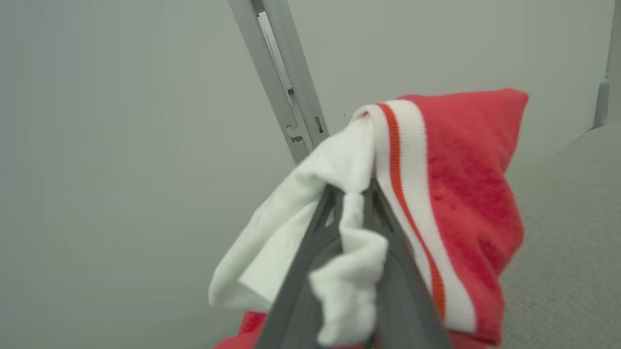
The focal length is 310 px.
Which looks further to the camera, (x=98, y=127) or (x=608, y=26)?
(x=608, y=26)

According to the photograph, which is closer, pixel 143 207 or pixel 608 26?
pixel 143 207

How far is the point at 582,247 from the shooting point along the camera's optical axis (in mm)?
318

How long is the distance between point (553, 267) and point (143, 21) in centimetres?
60.9

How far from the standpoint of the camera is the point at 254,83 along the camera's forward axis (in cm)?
51.0

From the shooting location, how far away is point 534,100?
0.69 metres

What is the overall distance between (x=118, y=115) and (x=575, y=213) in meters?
0.66

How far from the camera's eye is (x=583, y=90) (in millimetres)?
733

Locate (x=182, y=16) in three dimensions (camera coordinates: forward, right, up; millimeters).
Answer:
(447, -181, 227)

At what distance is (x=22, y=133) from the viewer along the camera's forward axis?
448 mm

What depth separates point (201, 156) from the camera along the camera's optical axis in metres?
0.53

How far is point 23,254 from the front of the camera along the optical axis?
20.05 inches

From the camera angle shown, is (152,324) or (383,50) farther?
(152,324)

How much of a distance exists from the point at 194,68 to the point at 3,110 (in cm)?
25.3

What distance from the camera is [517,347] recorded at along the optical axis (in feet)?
0.85

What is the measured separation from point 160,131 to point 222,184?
13.1 centimetres

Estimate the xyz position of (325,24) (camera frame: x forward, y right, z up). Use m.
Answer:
(0.496, 0.026, 0.248)

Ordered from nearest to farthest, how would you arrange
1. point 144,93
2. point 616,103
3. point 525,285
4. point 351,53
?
point 525,285 < point 144,93 < point 351,53 < point 616,103

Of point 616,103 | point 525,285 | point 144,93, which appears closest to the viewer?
point 525,285

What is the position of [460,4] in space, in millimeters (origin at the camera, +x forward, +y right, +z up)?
(545, 286, 328)

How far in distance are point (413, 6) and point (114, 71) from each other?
49.2 cm

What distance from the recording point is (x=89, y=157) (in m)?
0.48

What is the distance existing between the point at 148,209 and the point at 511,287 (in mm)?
546
